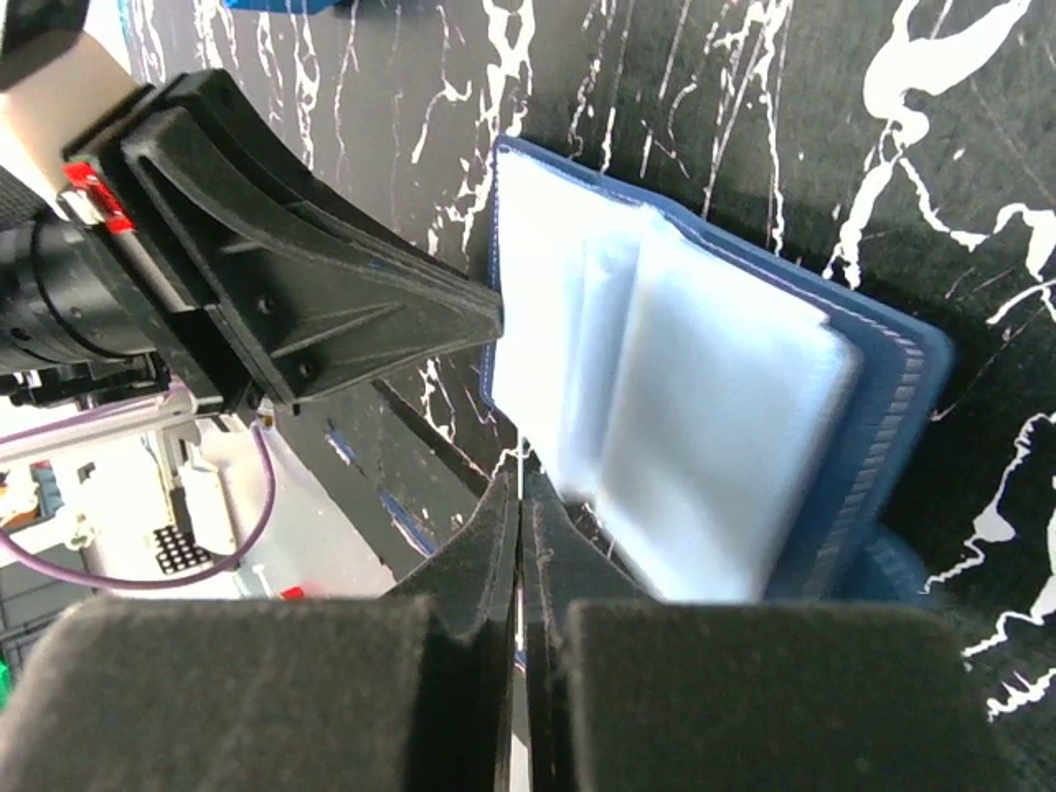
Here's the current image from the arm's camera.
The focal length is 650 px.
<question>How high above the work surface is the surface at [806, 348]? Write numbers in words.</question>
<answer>Four centimetres.</answer>
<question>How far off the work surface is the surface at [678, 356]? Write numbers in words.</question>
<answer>Three centimetres.</answer>
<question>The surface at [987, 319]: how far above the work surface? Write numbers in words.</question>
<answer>Zero centimetres.</answer>
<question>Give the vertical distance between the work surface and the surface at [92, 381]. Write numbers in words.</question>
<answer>Twelve centimetres.</answer>
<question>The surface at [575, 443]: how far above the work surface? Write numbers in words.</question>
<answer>Two centimetres.</answer>
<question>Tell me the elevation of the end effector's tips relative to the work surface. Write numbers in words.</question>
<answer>Six centimetres.</answer>
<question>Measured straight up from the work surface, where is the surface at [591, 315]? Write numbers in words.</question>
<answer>Two centimetres.</answer>
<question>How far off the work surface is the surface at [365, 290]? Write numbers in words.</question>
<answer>Five centimetres.</answer>
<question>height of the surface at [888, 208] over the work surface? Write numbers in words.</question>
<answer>Zero centimetres.</answer>
